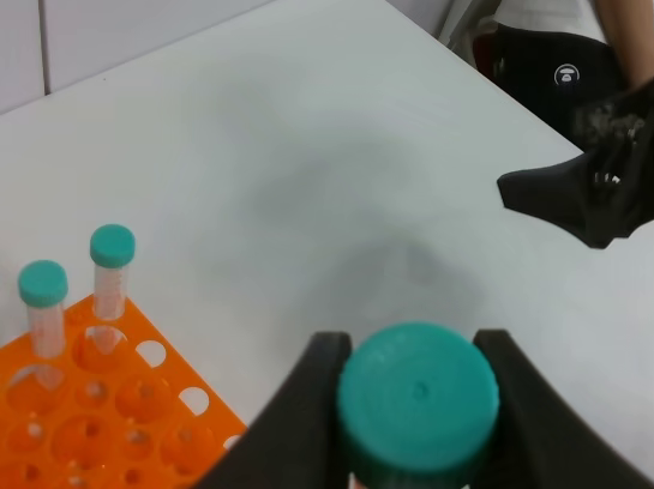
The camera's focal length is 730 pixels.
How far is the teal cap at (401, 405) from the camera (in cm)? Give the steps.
True span: about 2.1 cm
Edge pixels: (337, 405), (498, 405)
Apparent span = 498 - 337 = 161 px
Distance = focal length * true span / apparent span = 730 * 2.1 / 161 = 9.5 cm
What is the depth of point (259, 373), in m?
0.43
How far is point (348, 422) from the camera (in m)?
0.09
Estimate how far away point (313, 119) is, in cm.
57.2
